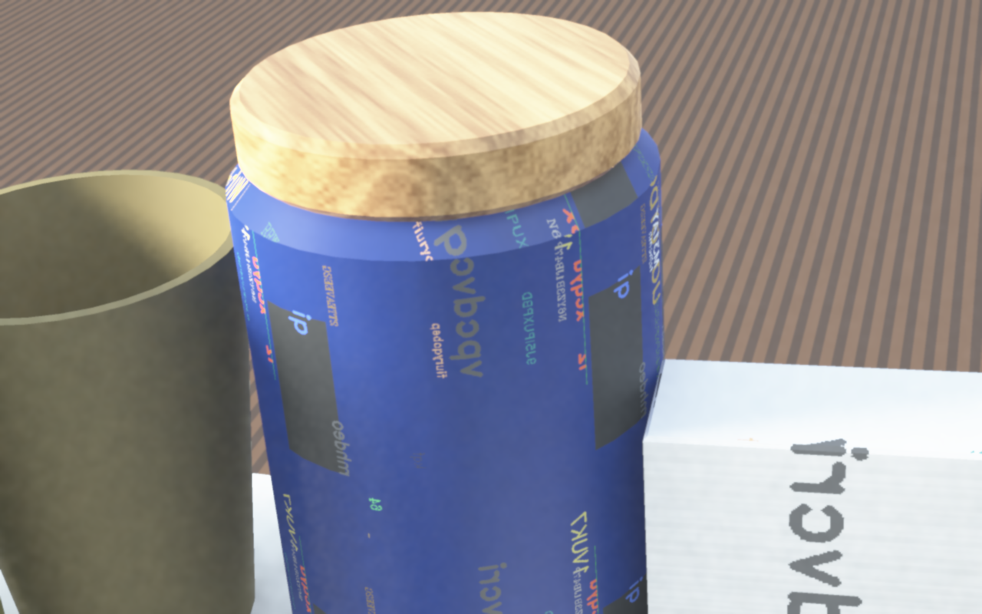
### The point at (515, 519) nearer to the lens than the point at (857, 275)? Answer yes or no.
Yes

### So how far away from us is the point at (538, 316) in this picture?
29.1 cm

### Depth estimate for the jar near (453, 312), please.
28.6 cm

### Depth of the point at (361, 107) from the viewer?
29.6 cm

